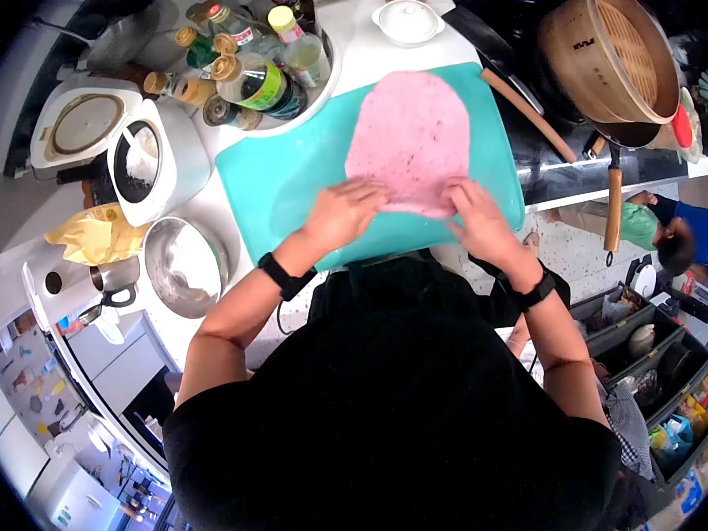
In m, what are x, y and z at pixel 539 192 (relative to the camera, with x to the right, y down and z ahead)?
(0.405, -0.162, 0.479)

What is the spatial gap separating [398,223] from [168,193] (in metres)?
0.456

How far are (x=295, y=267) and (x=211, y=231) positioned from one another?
1.093ft

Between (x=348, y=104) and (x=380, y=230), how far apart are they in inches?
10.54

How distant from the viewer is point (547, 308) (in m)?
0.304

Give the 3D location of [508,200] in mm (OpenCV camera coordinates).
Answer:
(317, -135, 484)

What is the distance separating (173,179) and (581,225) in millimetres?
1557

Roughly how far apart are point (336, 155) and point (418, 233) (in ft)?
0.733

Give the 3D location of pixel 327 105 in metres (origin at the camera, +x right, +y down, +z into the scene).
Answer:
(-0.056, -0.323, 0.481)

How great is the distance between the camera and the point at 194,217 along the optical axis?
0.566m

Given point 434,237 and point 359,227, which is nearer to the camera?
point 359,227

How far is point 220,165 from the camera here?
0.542 m

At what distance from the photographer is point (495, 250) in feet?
1.110

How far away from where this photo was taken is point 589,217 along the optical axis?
954 mm

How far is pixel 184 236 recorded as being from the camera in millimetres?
1092

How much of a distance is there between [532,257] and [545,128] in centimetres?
31.1

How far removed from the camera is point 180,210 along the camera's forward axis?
1.838 feet

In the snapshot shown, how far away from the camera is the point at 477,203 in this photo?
1.139 ft

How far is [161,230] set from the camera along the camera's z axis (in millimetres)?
553

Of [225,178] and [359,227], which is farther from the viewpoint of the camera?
[225,178]
